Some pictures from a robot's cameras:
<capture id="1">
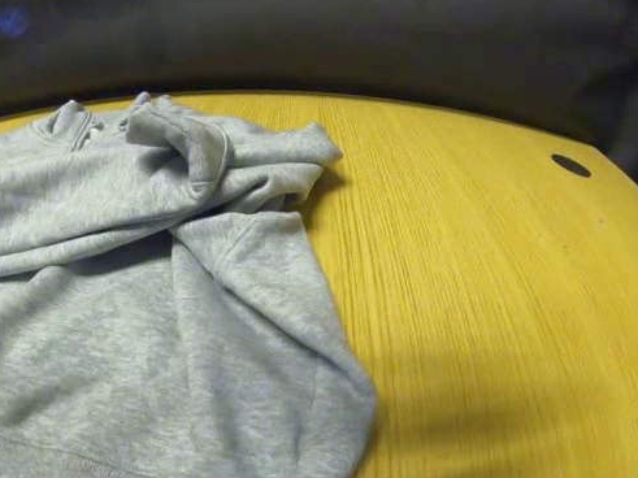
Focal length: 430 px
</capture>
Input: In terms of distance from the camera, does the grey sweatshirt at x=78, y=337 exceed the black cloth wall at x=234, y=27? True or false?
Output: false
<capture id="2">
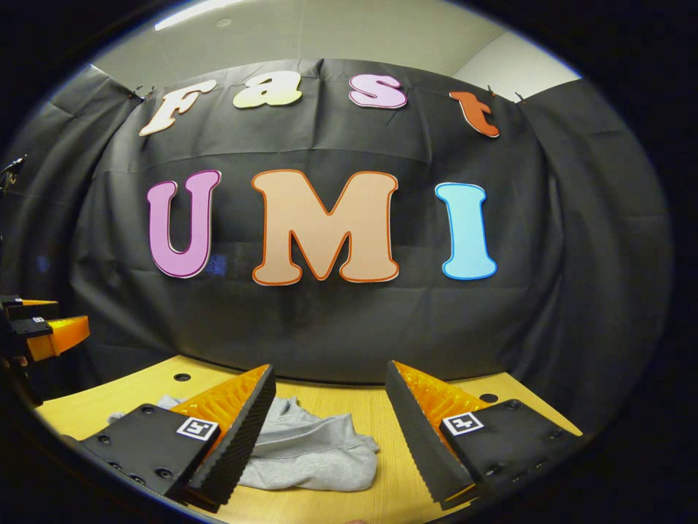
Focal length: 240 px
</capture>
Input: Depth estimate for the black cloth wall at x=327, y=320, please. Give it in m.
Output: It's roughly 0.563 m from the lens.
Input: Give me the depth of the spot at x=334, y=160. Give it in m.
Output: Maybe 0.588 m.
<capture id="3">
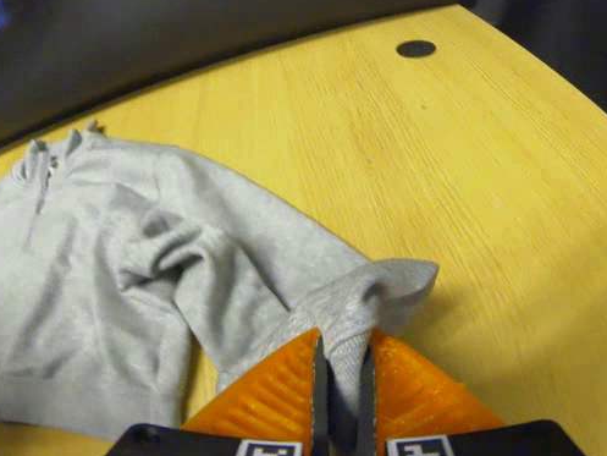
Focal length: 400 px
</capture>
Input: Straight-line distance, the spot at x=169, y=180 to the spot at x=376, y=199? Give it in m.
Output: Approximately 0.208 m.
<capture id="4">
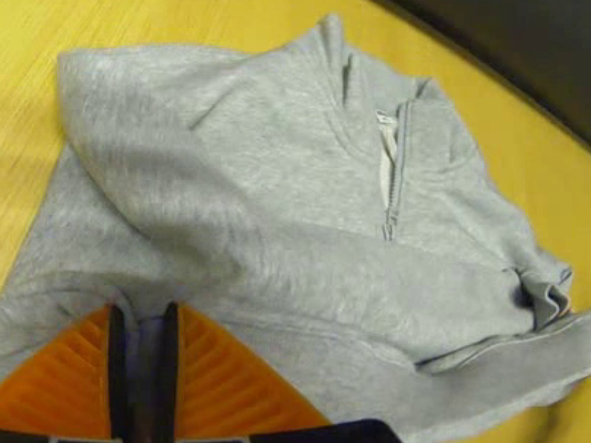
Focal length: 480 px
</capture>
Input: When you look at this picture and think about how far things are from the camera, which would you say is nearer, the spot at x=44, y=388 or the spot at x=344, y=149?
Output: The nearer one is the spot at x=44, y=388.
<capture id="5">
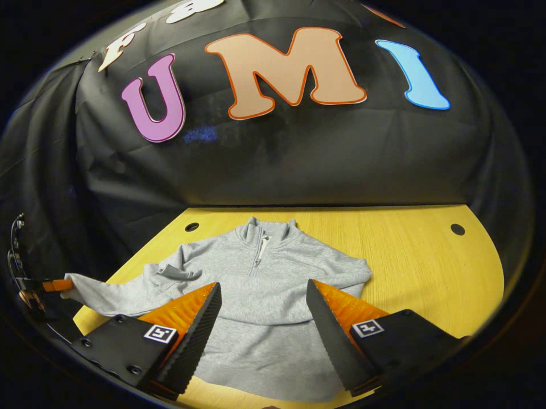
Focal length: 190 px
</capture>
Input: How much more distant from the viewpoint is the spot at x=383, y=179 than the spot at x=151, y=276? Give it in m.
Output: About 0.107 m.
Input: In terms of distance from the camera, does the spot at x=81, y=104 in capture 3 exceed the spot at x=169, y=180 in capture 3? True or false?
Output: true
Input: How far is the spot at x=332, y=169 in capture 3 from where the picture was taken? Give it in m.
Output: Somewhere near 0.370 m.
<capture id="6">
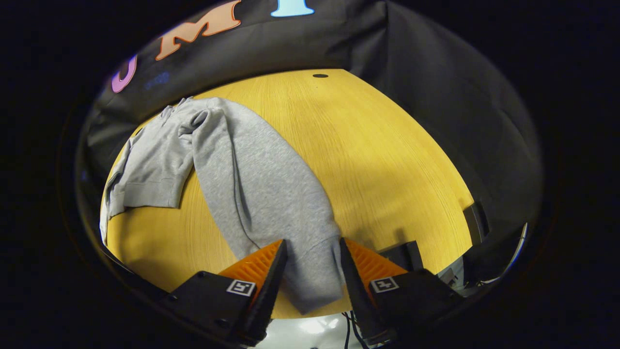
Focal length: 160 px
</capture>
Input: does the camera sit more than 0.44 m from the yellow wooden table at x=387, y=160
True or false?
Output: false
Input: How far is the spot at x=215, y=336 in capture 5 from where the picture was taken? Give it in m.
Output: Its depth is about 0.227 m.
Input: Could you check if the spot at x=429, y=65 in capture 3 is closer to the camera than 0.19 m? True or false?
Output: false
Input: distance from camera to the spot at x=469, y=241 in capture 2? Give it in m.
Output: That's 0.594 m.
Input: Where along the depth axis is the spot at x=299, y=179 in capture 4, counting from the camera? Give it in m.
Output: 0.279 m.
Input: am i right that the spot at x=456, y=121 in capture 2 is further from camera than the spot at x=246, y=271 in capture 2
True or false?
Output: true
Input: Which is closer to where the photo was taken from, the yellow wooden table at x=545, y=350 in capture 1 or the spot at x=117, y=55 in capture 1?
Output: The yellow wooden table at x=545, y=350 in capture 1.
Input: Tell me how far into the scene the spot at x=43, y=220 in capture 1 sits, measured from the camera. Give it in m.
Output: 0.202 m, roughly.
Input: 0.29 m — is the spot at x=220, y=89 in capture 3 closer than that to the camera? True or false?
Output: false
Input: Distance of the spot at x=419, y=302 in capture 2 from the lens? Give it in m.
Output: About 0.566 m from the camera.
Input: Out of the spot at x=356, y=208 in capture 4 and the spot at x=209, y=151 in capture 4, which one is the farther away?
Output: Probably the spot at x=356, y=208 in capture 4.
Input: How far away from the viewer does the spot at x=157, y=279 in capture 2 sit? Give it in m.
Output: The camera is 0.524 m from the spot at x=157, y=279 in capture 2.
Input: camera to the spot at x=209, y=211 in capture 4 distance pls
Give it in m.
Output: Roughly 0.200 m from the viewpoint.
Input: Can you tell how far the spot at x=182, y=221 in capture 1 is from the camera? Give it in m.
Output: Estimated at 0.218 m.
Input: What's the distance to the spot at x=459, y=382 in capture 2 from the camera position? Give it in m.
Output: Roughly 0.544 m from the viewpoint.
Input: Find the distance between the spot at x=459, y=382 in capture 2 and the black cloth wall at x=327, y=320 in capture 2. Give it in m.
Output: 0.448 m
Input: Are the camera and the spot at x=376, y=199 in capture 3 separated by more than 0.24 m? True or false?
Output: true
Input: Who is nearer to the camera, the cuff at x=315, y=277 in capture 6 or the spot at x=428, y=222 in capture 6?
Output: The closer one is the cuff at x=315, y=277 in capture 6.
